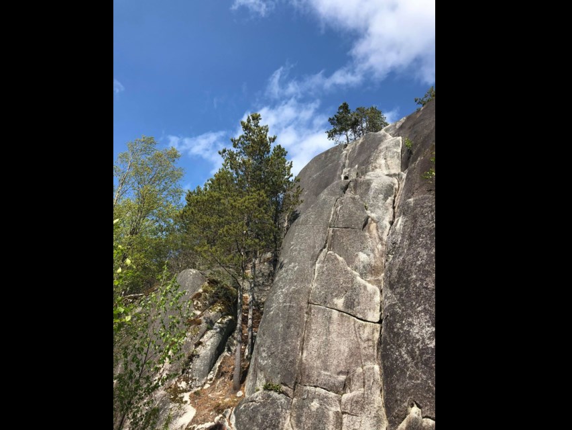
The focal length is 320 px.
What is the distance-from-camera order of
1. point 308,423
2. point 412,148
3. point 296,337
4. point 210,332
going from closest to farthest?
point 308,423 → point 296,337 → point 210,332 → point 412,148

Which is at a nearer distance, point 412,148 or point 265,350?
point 265,350

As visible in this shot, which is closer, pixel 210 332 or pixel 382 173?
pixel 210 332

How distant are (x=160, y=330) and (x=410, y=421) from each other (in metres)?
9.87

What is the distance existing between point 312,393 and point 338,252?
6.95 metres

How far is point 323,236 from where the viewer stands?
18.4 metres

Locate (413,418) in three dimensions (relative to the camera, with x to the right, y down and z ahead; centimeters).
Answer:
(434, 694, 1118)

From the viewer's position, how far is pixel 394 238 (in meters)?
16.2

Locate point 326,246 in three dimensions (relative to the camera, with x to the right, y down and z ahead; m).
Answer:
(2.26, 1.77, 17.98)

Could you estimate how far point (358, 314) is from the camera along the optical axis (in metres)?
14.9

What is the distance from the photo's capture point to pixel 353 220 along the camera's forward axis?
18.6 metres

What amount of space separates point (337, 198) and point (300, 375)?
34.3ft

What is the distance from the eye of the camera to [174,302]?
19.1 feet

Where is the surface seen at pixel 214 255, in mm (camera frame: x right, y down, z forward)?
(-4023, 2276, 17974)

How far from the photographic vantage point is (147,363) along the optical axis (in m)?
5.43

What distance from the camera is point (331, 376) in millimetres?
13562

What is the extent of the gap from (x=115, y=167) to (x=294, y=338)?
1636cm

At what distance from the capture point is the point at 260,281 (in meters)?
22.9

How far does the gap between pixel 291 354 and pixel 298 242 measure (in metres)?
6.36

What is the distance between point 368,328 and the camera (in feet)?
47.6

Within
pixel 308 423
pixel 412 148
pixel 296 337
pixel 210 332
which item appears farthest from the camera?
pixel 412 148

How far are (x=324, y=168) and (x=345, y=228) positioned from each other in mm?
12146

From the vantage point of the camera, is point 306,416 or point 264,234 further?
point 264,234
